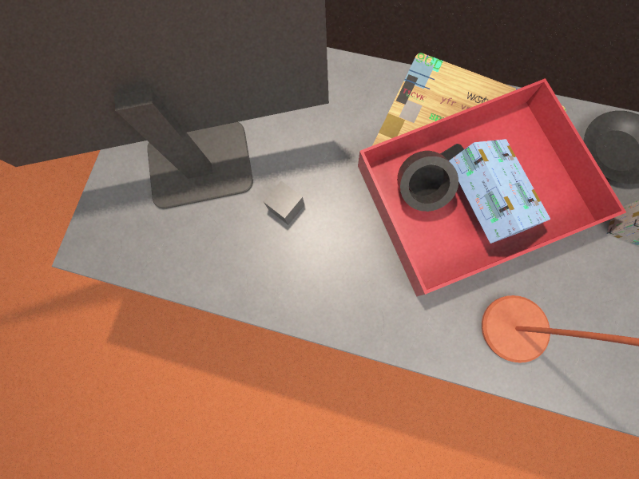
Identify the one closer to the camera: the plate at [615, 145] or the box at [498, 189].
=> The box
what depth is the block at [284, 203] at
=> 73.8cm
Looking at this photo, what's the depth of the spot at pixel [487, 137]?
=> 80.0cm
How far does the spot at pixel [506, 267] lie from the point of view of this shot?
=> 74.6cm
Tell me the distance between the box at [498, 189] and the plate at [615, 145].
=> 34.6cm
